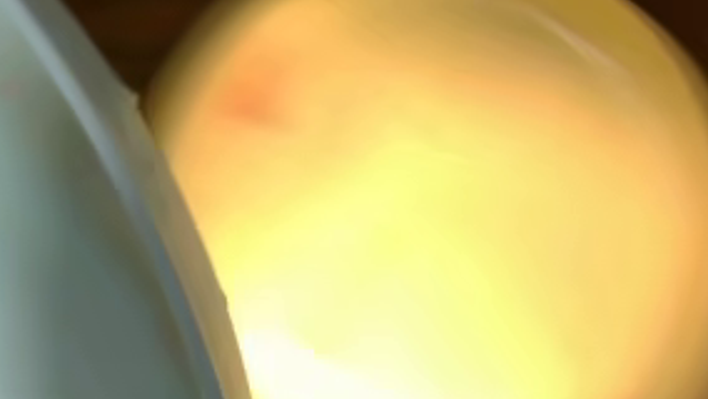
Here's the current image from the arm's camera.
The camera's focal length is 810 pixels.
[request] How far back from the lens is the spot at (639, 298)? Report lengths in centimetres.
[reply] approx. 27.9 cm
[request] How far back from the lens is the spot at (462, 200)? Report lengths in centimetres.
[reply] approx. 27.5 cm
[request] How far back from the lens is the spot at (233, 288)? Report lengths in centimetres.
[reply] approx. 26.6 cm
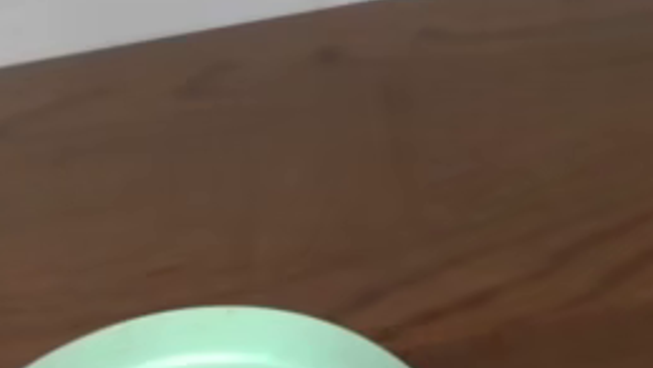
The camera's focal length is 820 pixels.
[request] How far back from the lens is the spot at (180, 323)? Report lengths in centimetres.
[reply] approx. 31.9 cm
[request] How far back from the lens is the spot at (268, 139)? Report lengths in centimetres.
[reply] approx. 47.5 cm
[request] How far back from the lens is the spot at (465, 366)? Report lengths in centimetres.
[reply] approx. 32.4 cm
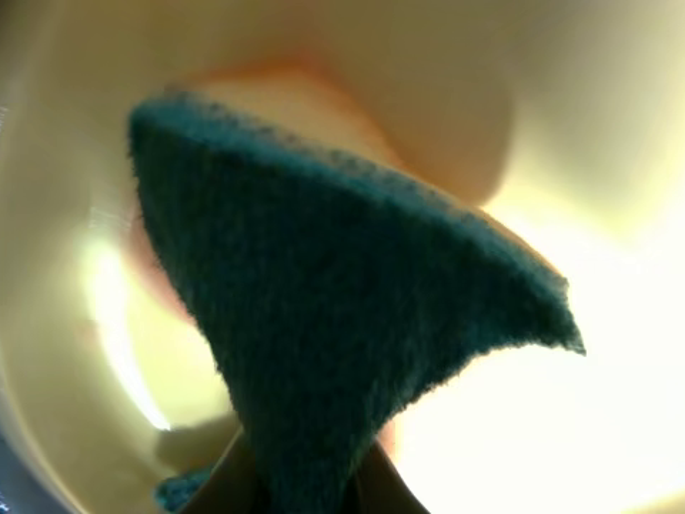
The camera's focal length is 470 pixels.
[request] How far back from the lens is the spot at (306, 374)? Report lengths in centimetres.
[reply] approx. 6.8 cm
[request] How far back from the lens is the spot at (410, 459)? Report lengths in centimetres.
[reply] approx. 11.6 cm
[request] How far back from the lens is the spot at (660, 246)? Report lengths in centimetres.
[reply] approx. 9.4 cm
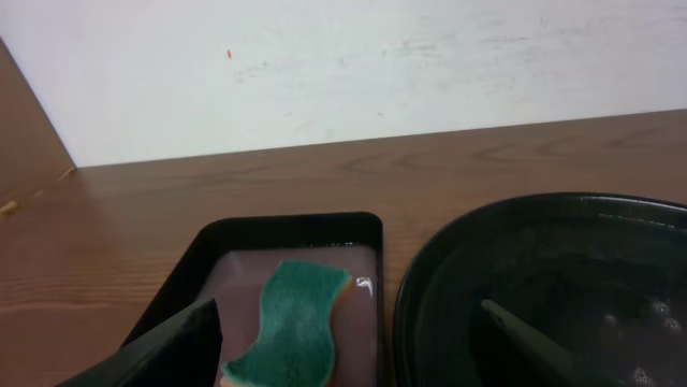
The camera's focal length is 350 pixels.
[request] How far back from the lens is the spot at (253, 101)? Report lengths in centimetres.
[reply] approx. 58.7 cm
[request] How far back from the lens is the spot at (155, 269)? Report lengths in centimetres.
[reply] approx. 38.2 cm
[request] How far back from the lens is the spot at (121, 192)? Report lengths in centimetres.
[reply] approx. 55.1 cm
